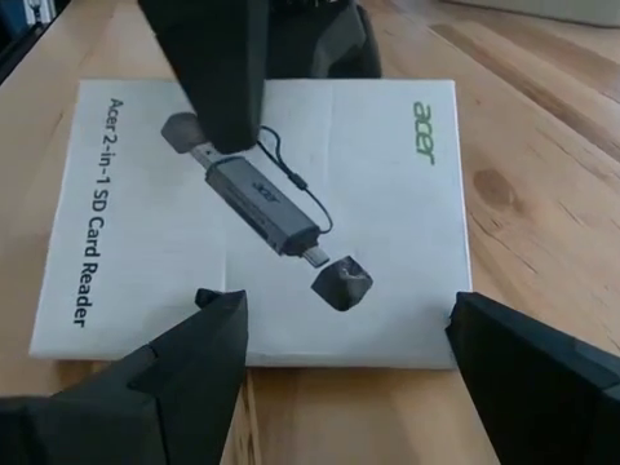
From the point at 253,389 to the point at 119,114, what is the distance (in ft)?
0.29

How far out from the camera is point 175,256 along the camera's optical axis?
0.357 ft

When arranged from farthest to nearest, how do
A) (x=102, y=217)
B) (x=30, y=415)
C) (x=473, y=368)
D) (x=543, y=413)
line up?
(x=102, y=217) → (x=473, y=368) → (x=543, y=413) → (x=30, y=415)

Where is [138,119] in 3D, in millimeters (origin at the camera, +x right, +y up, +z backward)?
(-50, 33, -122)

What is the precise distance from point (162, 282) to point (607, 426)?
95mm

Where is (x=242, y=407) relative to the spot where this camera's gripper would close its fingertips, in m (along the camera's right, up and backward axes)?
(-0.030, -0.029, -0.006)

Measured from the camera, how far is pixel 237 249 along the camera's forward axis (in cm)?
10.9

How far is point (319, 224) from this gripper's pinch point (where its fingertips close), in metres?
0.02

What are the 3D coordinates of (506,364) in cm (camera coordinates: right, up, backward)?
(3.8, -2.5, -7.9)

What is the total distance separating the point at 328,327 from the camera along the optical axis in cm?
10.3

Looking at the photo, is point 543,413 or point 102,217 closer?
point 543,413

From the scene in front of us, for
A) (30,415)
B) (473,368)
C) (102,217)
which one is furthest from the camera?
(102,217)

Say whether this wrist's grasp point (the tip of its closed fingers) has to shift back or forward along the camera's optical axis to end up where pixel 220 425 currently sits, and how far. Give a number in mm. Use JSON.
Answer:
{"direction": "back", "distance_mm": 26}

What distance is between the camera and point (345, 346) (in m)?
0.10

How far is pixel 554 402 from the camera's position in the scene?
2.60 inches

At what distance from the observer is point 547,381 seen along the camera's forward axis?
68mm

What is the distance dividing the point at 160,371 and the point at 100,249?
0.06 meters

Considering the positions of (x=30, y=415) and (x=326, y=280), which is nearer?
(x=30, y=415)

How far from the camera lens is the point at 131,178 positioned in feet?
0.38

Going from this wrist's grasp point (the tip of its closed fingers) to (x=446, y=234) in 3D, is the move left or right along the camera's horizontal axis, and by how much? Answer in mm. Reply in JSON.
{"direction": "right", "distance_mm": 24}

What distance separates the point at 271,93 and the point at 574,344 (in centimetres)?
9.9

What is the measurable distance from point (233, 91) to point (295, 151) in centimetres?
2.5

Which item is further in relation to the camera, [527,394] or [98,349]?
[98,349]

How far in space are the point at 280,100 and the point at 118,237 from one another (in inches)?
2.35

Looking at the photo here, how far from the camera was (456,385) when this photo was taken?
11.9 centimetres

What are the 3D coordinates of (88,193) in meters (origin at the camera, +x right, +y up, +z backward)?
(-0.061, 0.011, -0.116)

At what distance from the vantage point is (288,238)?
0.11m
